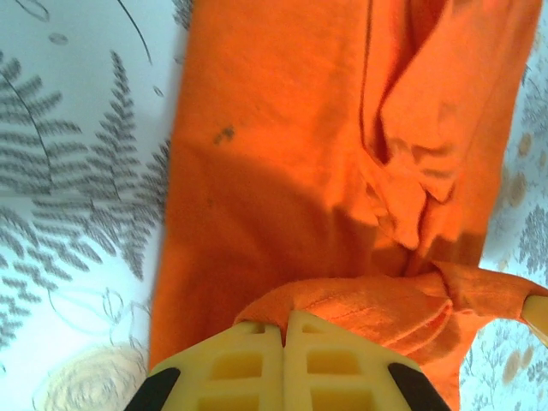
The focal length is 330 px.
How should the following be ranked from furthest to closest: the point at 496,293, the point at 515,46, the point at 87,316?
the point at 515,46, the point at 496,293, the point at 87,316

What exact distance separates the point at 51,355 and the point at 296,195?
10.8 cm

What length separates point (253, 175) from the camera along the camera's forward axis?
0.137 metres

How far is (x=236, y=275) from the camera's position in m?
0.139

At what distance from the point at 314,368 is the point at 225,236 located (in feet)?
0.242

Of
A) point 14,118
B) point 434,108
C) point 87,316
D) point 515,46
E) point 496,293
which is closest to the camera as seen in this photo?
point 14,118

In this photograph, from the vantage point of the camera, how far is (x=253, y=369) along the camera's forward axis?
0.234ft

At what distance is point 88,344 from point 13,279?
1.35 inches

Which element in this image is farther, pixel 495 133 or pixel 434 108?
pixel 495 133

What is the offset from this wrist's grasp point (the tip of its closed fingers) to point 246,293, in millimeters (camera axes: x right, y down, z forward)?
(-15, 3, 47)

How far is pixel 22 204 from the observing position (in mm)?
101

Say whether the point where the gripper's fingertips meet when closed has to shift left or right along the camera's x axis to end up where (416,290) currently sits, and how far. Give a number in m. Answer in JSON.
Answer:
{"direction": "right", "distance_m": 0.073}

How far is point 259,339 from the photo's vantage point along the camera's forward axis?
7.4cm

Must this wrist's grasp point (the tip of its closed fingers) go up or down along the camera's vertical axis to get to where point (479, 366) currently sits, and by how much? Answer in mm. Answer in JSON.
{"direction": "down", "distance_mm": 116}

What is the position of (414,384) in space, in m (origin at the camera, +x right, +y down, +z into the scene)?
(0.024, 0.031, 0.057)

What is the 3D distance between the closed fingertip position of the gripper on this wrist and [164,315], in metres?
0.058

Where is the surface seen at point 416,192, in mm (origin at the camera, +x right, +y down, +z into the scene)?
(81, -8, 193)

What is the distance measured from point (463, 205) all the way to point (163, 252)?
0.194 m

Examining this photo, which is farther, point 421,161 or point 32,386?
point 421,161

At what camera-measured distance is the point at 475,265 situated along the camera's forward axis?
24.6 cm

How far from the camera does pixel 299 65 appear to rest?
0.464 feet

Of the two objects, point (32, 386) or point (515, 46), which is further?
point (515, 46)

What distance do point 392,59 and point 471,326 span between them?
0.169m

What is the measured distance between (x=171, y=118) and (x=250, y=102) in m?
0.031

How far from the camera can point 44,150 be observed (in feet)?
0.333

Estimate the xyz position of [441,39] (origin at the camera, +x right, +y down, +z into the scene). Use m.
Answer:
(0.088, -0.089, 0.177)

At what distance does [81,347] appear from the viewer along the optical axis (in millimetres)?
117
